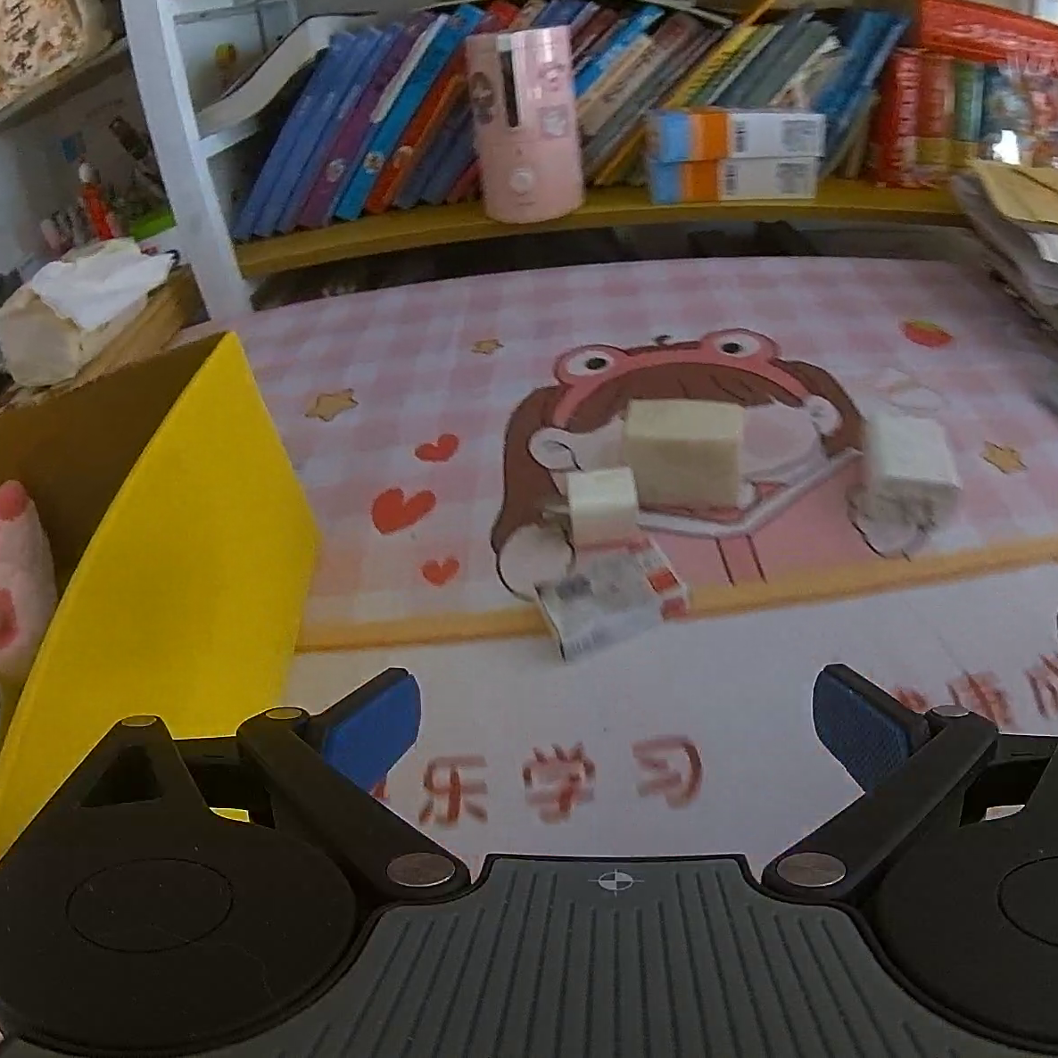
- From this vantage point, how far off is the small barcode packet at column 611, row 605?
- 9.8 inches
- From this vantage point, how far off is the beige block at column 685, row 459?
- 11.3 inches
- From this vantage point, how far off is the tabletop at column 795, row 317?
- 17.2 inches
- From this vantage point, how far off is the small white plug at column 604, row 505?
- 10.9 inches
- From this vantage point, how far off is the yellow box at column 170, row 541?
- 6.8 inches
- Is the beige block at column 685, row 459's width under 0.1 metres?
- Yes
